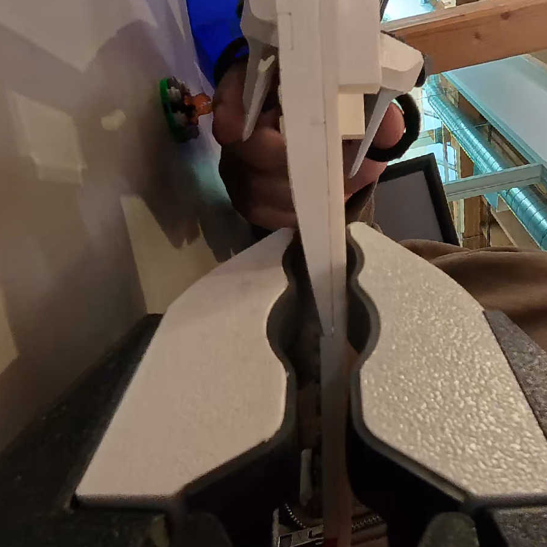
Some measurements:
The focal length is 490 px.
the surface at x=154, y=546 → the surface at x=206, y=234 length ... 217 mm.
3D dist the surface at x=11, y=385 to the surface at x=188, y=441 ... 52 mm.
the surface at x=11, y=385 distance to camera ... 106 mm.
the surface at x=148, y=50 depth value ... 235 mm.
